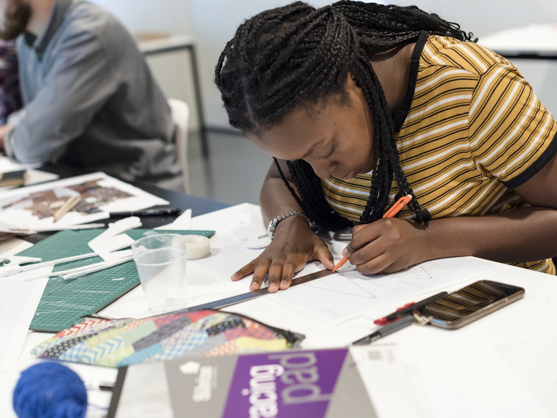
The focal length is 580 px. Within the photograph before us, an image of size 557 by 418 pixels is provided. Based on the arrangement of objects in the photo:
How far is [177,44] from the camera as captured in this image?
5.52 meters

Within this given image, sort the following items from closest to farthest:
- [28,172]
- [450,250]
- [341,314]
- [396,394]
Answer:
[396,394] < [341,314] < [450,250] < [28,172]

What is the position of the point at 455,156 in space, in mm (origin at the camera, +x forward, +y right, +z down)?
(1060, 326, -97)

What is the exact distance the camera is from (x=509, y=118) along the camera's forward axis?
0.98 meters

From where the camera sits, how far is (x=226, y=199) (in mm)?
3810

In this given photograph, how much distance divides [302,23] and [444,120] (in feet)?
1.05

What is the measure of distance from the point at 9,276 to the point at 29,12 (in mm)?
1586

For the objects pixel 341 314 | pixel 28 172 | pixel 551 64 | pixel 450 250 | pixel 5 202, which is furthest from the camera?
pixel 551 64

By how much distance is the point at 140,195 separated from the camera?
1.69 m

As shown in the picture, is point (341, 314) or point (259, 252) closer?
point (341, 314)

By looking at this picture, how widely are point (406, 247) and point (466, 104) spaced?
28cm

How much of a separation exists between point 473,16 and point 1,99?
2.73m

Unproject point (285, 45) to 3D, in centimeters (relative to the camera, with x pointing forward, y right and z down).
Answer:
(91, 1, -26)

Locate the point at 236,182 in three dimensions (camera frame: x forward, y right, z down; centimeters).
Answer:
(416, -30, -19)

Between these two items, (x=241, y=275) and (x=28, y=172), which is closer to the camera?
(x=241, y=275)

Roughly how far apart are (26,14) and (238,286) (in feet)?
6.25

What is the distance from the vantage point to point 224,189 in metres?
4.04

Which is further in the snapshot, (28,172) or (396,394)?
(28,172)

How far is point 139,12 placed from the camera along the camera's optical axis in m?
5.55

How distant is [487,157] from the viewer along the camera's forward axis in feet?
3.34

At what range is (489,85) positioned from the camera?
0.99m

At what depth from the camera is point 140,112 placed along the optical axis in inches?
92.5

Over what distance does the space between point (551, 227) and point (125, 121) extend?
178 centimetres
